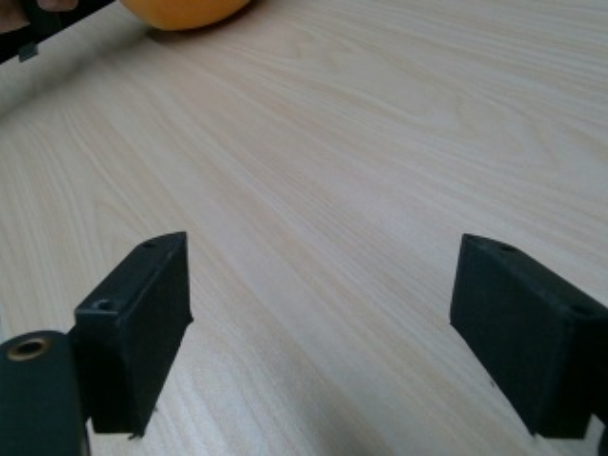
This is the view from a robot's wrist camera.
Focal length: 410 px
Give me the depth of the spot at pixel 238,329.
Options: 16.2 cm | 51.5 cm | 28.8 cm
16.2 cm
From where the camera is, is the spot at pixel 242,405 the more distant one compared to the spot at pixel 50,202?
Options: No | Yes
No
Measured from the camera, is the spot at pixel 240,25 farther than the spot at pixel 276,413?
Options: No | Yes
Yes
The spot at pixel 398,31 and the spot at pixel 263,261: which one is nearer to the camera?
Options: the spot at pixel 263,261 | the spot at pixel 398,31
the spot at pixel 263,261
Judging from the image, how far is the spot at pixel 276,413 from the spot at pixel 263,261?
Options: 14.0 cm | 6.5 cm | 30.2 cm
6.5 cm
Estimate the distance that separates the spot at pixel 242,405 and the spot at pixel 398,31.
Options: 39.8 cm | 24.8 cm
24.8 cm
